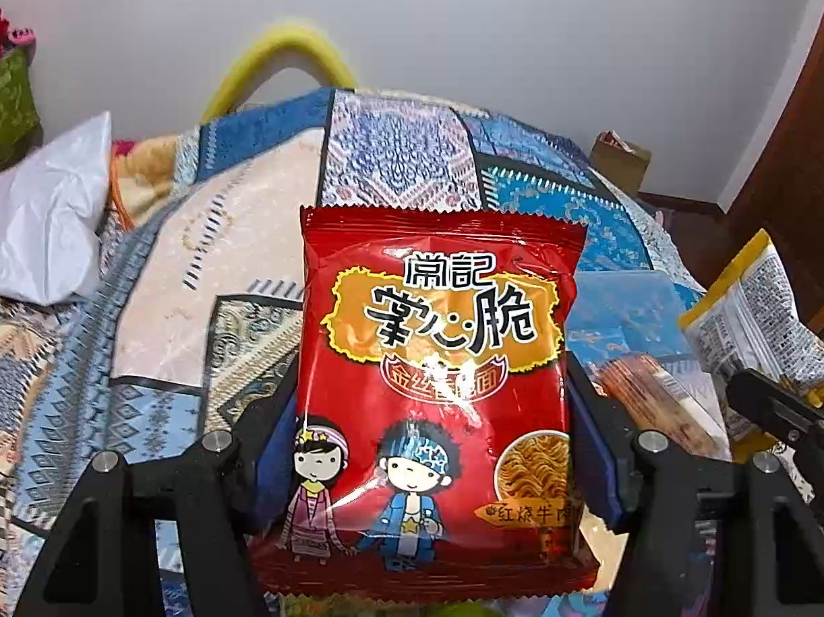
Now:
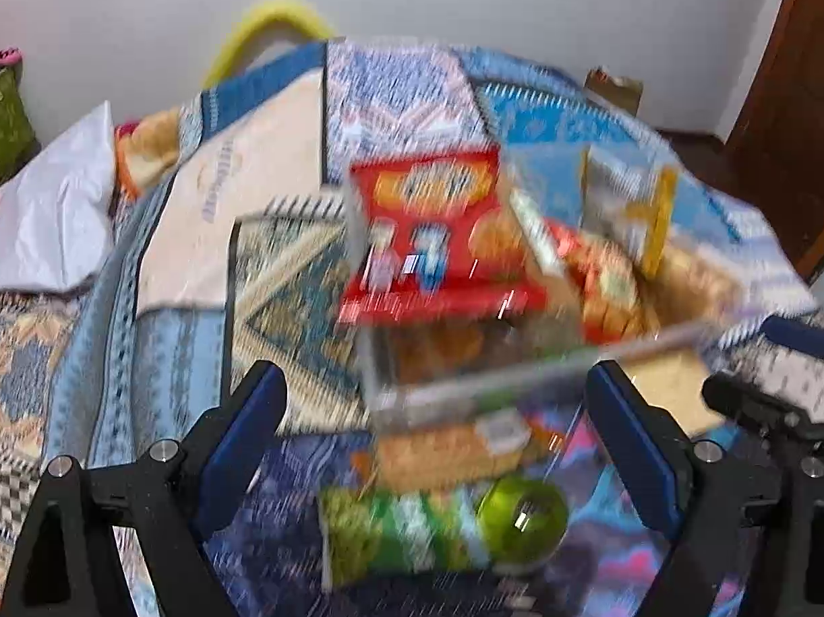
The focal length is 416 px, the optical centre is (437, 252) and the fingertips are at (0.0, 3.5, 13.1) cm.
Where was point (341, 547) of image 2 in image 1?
out of view
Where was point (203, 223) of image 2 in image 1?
[184, 292]
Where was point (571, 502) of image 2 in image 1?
out of view
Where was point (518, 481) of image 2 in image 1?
[468, 605]
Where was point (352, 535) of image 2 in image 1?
out of view
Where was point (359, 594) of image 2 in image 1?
out of view
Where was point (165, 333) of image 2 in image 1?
[139, 405]
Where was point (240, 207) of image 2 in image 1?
[223, 280]
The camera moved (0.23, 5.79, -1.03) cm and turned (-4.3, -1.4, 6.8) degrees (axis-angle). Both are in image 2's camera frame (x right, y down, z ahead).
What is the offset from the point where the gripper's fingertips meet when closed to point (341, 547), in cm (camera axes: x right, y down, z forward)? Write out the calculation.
Same point in image 1: out of view, so can't triangulate
Depth by eye ≈ 15.3 cm
Right of the camera ≈ -4.5 cm
Down from the camera ≈ 13.7 cm
Offset = (right, down, depth) - fingertips = (-4.5, 13.7, 15.3) - (0.0, 3.5, 13.1) = (-4.5, 10.2, 2.2) cm
Would the fingertips close on that exact spot? no
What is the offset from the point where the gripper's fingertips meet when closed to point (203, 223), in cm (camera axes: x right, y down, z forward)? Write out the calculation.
Same point in image 1: (184, 292)
Lens distortion: too large to triangulate
Depth by eye ≈ 30.7 cm
Right of the camera ≈ -19.6 cm
Down from the camera ≈ -2.4 cm
Offset = (right, down, depth) - fingertips = (-19.6, -2.4, 30.7) - (0.0, 3.5, 13.1) = (-19.6, -5.9, 17.6) cm
Would the fingertips close on that exact spot? no
